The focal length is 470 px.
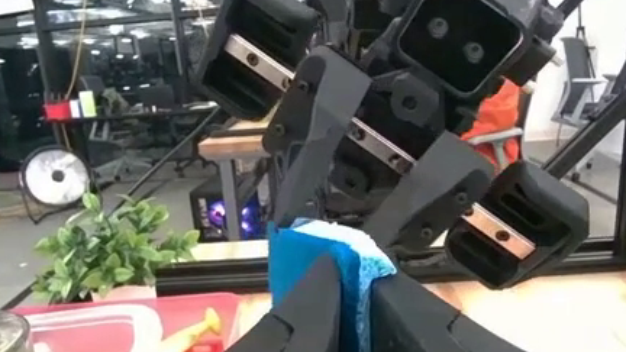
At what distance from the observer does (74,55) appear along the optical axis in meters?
3.990

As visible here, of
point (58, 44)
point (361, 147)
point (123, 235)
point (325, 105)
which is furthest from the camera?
point (58, 44)

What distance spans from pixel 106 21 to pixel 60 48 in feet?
1.629

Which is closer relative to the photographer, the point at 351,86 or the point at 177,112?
the point at 351,86

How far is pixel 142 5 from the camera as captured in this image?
3.858m

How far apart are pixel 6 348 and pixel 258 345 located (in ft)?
0.506

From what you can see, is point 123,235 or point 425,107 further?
point 123,235

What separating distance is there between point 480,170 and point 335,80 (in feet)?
0.236

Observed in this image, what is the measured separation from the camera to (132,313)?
0.927 ft

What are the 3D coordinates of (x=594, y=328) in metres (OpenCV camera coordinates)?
(0.292, 0.157, 0.477)

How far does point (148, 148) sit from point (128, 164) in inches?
8.55

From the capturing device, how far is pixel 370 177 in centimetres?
22.5

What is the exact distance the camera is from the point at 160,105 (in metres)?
3.820

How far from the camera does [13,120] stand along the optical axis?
13.982 feet

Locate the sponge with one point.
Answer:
[348,313]

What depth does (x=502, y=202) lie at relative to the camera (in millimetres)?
214

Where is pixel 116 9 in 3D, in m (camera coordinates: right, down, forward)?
(-1.612, -1.366, 3.880)

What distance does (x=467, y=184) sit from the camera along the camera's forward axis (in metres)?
0.198
